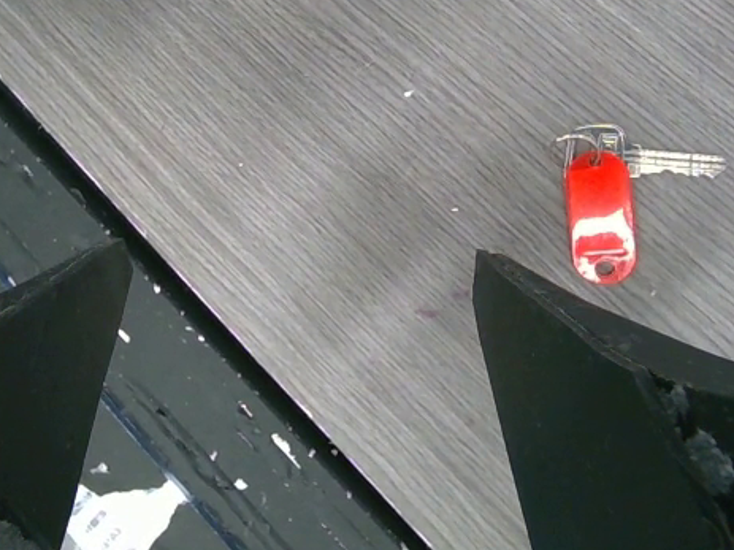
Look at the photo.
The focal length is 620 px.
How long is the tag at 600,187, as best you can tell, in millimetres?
48 millimetres.
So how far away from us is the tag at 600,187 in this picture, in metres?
0.221 metres.
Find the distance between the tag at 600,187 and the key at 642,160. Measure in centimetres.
1.9 centimetres.
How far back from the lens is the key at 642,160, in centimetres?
22.2 centimetres.
